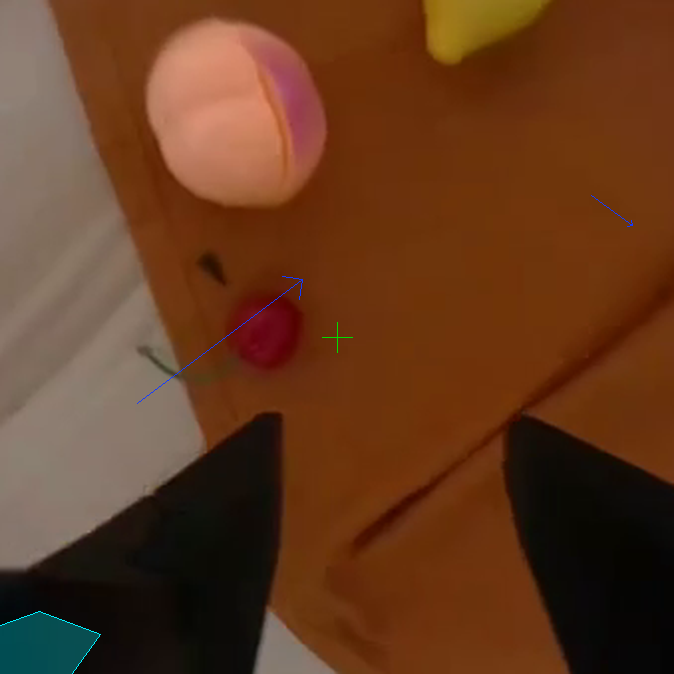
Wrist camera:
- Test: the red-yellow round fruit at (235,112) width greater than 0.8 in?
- yes
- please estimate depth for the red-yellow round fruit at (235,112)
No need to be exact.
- About 7 in from the camera.
